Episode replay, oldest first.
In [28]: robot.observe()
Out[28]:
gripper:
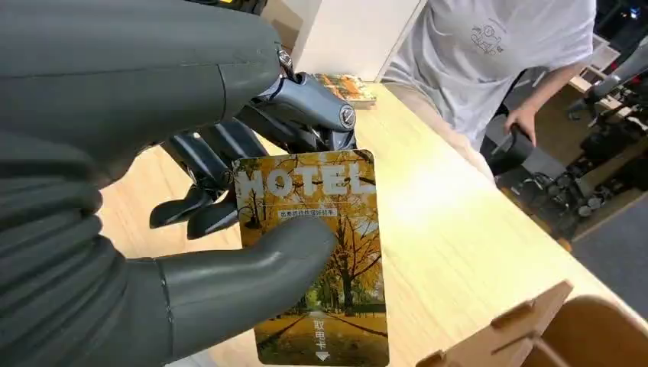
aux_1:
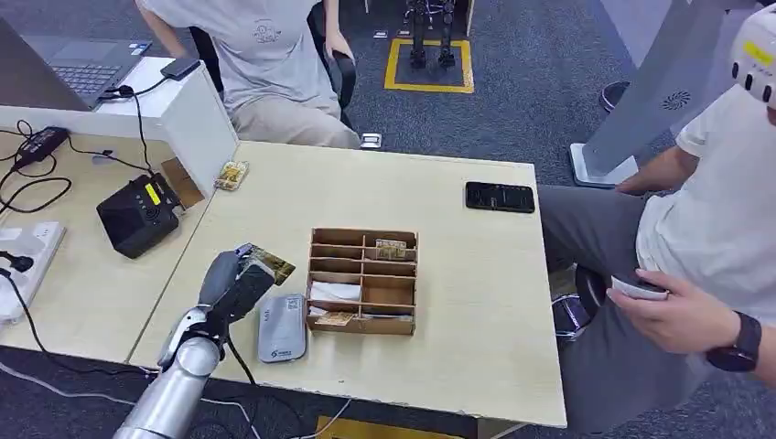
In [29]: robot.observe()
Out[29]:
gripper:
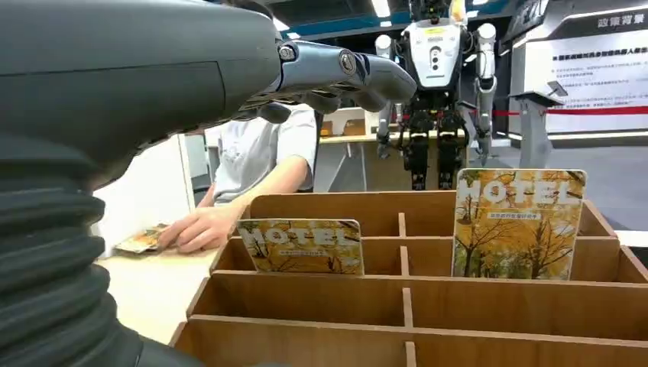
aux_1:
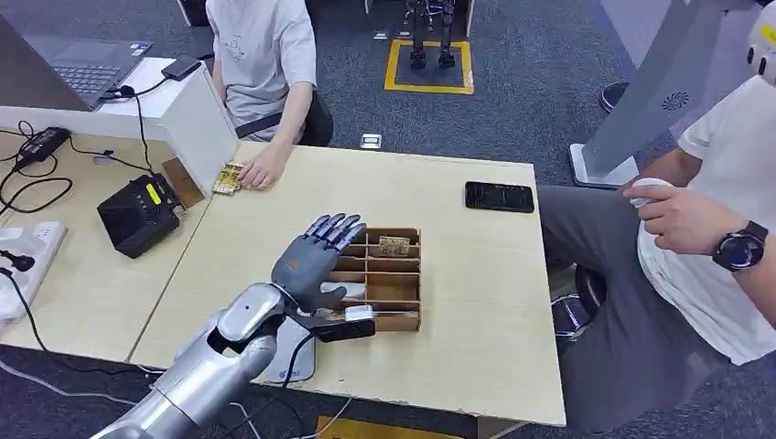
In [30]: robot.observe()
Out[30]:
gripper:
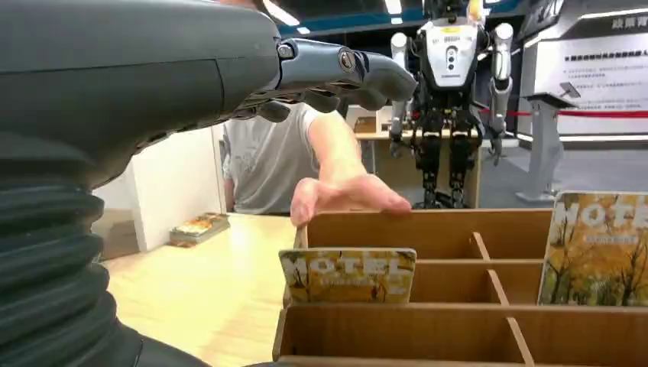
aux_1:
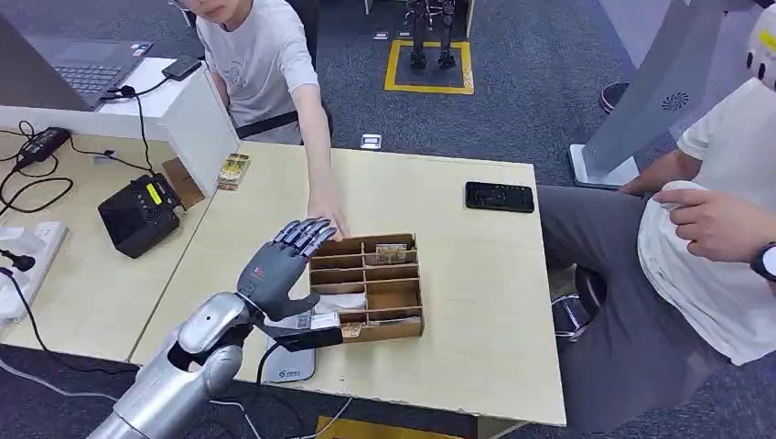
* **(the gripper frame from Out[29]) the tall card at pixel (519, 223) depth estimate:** 6.2 inches
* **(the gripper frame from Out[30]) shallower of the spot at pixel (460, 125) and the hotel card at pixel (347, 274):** the hotel card at pixel (347, 274)
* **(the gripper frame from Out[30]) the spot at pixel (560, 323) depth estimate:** 5.7 inches
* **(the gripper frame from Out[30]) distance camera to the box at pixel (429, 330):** 6.0 inches
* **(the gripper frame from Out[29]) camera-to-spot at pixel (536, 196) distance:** 6.1 inches
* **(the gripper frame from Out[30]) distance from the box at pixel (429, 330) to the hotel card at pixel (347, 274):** 1.9 inches
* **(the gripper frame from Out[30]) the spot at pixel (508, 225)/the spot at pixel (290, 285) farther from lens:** the spot at pixel (508, 225)
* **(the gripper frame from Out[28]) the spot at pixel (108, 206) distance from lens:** 9.0 inches
